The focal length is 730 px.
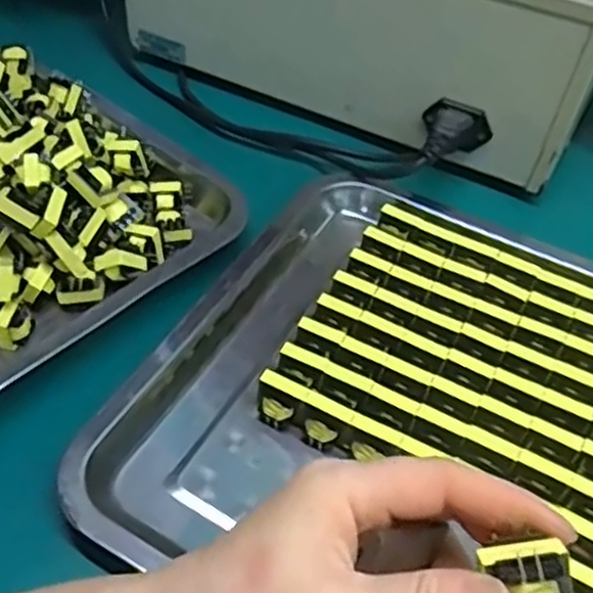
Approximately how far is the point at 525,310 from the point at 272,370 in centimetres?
14.8

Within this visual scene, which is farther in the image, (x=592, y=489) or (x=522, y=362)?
(x=522, y=362)

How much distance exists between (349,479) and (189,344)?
0.167 m

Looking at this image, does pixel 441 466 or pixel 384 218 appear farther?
pixel 384 218

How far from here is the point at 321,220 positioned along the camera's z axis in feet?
1.530

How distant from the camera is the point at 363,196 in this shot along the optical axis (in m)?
0.472

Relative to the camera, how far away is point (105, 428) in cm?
33.8

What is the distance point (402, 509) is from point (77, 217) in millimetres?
256

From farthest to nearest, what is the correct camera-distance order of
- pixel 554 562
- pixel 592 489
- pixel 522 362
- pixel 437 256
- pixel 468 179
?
pixel 468 179, pixel 437 256, pixel 522 362, pixel 592 489, pixel 554 562

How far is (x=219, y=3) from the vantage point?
561mm

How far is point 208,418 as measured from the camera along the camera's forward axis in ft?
1.203

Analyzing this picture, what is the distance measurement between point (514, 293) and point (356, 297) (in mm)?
89

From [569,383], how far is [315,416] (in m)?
0.134

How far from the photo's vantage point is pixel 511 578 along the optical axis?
0.210m

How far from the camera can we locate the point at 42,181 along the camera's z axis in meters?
0.398

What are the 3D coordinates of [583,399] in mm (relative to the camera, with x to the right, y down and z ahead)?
(144, 52, 380)

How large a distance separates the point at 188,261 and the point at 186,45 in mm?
237

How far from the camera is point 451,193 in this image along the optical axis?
0.533 metres

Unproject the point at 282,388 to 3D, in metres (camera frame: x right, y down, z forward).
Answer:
(-0.007, 0.045, 0.361)

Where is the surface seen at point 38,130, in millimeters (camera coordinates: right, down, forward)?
(-163, -105, 454)

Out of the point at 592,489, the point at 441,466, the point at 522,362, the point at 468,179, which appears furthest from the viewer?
the point at 468,179

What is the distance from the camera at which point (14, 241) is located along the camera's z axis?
0.390 m

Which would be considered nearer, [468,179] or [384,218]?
[384,218]
